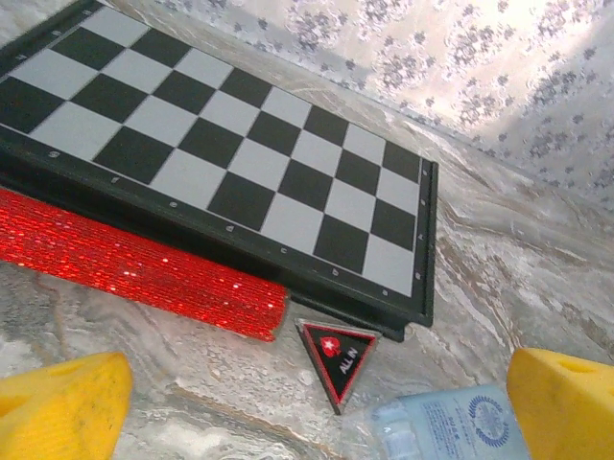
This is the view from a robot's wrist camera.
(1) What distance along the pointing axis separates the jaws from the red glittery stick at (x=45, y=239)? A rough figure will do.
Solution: Approximately 12 centimetres.
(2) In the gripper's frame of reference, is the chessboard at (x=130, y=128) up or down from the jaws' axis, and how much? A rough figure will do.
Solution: Up by 2 centimetres.
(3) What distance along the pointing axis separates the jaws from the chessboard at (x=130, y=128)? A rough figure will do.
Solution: Approximately 20 centimetres.
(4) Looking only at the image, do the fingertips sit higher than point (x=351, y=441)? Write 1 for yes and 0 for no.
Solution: 1.
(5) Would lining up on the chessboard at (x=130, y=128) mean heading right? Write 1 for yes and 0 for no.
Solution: 0
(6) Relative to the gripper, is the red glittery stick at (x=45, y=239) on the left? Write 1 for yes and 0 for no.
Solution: 1
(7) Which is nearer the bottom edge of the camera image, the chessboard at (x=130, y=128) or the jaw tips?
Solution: The jaw tips.
